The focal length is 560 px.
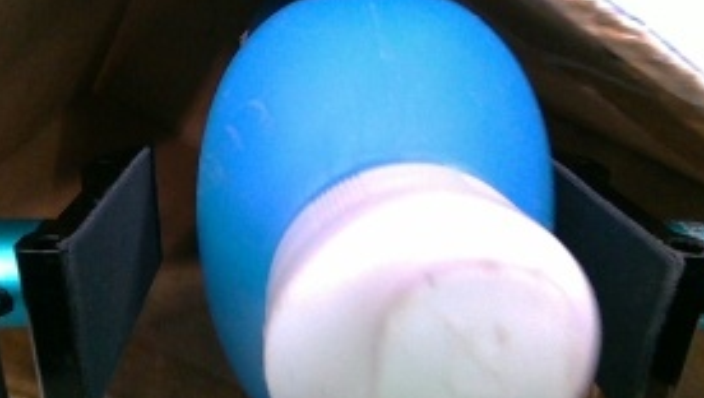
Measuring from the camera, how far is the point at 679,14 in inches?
9.82

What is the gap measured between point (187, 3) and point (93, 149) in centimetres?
7.4

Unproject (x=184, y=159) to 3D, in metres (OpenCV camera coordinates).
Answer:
(-0.068, -0.016, 0.220)

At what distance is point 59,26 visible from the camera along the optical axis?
12.9cm

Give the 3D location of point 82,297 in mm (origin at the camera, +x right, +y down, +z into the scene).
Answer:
(-34, 13, 68)

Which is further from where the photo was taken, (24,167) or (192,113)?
(192,113)

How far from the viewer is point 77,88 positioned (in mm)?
192

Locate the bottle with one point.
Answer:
[373,197]

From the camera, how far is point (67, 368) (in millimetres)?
68

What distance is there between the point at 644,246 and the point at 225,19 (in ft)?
0.60

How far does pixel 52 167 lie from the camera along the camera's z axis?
15.2 cm

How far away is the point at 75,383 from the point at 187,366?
47 mm

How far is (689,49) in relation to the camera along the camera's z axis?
10.09 inches

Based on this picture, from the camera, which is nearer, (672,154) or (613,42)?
(613,42)

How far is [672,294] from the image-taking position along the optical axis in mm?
76

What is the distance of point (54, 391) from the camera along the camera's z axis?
0.225 feet

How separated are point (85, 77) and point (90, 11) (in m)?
0.05

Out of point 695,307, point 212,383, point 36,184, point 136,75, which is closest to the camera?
point 695,307
